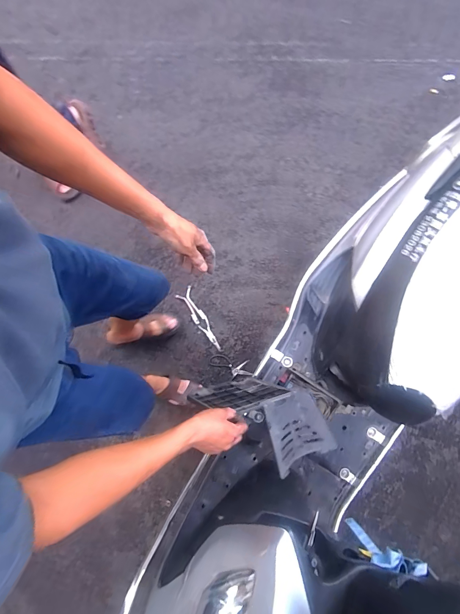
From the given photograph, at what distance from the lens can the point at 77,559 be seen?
3.840 ft

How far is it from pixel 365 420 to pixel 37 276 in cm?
92.8

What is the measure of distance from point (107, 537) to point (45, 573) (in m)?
0.24

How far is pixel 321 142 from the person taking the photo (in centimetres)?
154.1

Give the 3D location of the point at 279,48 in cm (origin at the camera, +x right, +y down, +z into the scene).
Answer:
(24.9, -120.5, 162.5)

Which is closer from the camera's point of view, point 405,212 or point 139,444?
point 139,444

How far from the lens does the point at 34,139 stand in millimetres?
452

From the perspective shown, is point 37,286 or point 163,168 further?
point 163,168

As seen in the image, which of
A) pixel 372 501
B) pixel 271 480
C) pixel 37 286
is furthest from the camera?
pixel 372 501

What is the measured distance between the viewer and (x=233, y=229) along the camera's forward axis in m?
1.47

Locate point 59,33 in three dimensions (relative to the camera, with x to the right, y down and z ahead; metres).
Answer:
(-0.840, -1.379, 1.919)

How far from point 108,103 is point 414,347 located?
1.82 m

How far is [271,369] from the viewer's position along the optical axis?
0.99m

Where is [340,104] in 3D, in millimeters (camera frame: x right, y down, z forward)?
(535, -940, 1561)

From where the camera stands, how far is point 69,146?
0.46m

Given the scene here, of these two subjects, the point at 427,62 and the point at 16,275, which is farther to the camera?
the point at 427,62

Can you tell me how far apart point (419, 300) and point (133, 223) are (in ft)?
4.04

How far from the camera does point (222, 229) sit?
146.4 cm

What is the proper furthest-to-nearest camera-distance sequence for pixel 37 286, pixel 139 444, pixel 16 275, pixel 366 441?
pixel 366 441 > pixel 139 444 > pixel 37 286 > pixel 16 275

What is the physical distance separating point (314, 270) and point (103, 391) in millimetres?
627

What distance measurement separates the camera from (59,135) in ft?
1.50

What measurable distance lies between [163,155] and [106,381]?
3.920ft

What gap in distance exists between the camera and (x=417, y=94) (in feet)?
4.95
